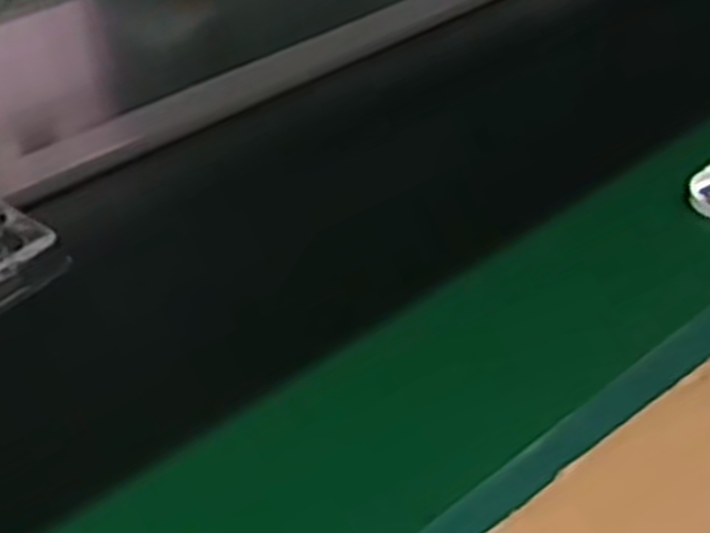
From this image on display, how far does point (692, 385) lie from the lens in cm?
60.4

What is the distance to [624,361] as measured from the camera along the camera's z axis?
3.790 feet

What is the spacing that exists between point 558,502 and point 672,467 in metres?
0.069

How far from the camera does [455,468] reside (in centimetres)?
136.1

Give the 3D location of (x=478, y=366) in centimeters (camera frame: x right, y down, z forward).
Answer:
(15.5, 12.6, 130.2)

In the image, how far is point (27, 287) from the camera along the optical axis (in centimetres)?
70.0

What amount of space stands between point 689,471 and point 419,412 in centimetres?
82.6

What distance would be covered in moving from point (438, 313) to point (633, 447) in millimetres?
771

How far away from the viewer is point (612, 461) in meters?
0.569

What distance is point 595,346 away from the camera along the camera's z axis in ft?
3.855

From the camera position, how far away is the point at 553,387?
1.247m

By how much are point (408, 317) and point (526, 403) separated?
0.201m

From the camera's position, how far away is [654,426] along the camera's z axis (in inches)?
22.76

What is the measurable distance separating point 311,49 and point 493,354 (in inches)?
38.69

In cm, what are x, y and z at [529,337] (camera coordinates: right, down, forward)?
(20.9, 8.5, 123.5)

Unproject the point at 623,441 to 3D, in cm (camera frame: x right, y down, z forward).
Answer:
(15.1, 9.9, 57.3)

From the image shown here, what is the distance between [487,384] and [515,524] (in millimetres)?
754

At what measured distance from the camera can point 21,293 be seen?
69.8 cm
